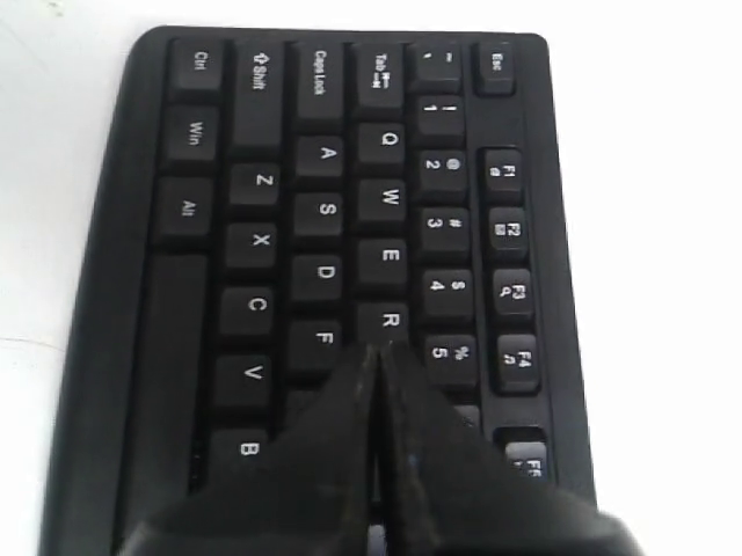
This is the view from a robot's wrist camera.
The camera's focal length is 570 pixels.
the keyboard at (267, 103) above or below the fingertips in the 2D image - Above.
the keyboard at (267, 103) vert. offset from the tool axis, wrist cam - 5.6 cm up.
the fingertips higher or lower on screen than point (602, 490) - Higher.
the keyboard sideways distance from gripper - 3.2 cm left.
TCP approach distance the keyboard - 7.8 cm.
